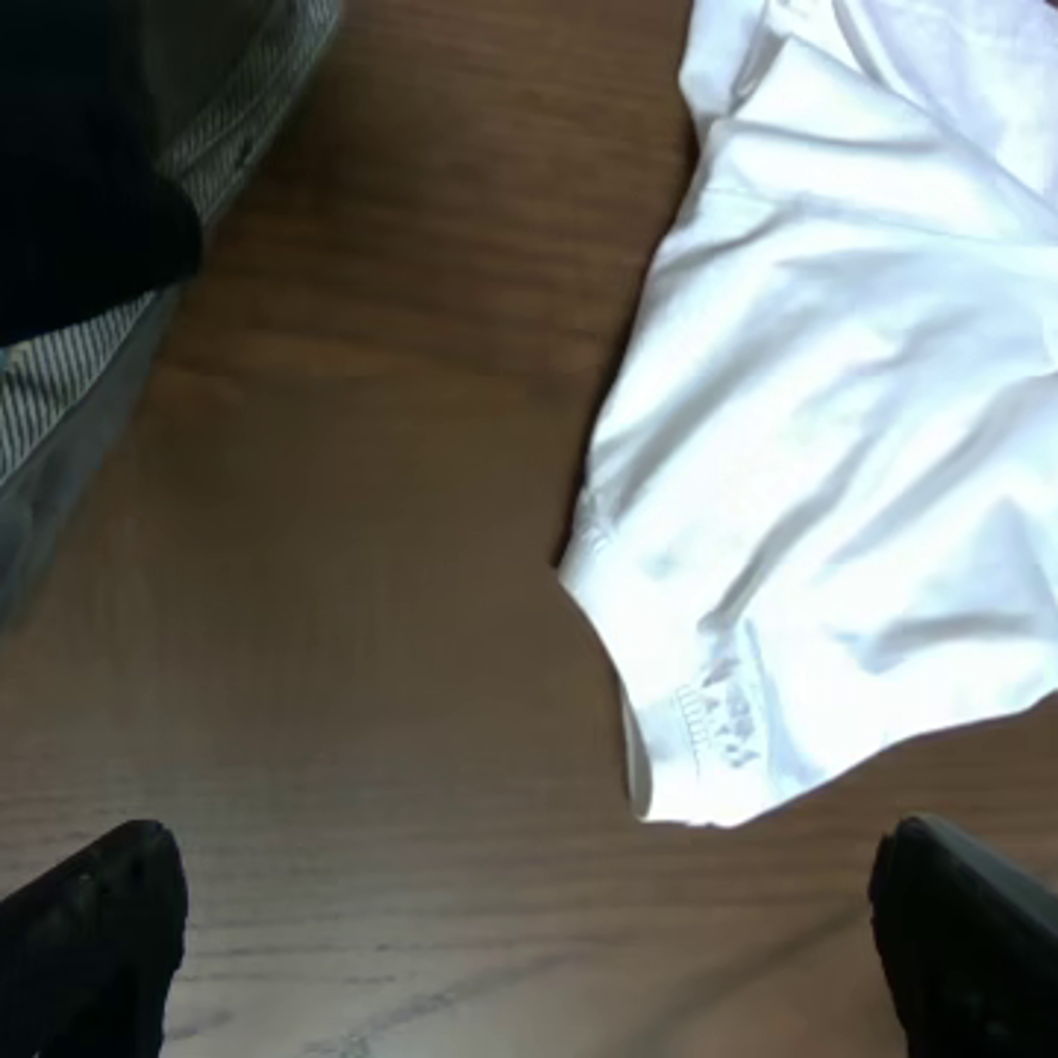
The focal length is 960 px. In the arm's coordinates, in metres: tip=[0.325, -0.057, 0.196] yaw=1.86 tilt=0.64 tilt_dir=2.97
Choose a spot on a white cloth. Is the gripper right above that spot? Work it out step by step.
White cloth: at (1006, 459)
Where the gripper would land: (315, 711)
Gap right in the picture ≈ 0.262 m
Gap up in the picture ≈ 0.094 m
Picture right, in the arm's axes = (cos(yaw), sin(yaw)) = (cos(1.86), sin(1.86)) = (-0.285, 0.958)
Picture up, in the arm's axes = (-sin(yaw), cos(yaw)) = (-0.958, -0.285)
Move = gap right · picture right + gap up · picture up = 0.262 · (-0.285, 0.958) + 0.094 · (-0.958, -0.285) = (-0.165, 0.224) m
Goal = tip + move = (0.325, -0.057) + (-0.165, 0.224) = (0.160, 0.167) m
Length of the move = √((-0.165)² + 0.224²) = 0.278 m
Lined up (within 0.02 m)? 0.278 ≥ 0.02, so no
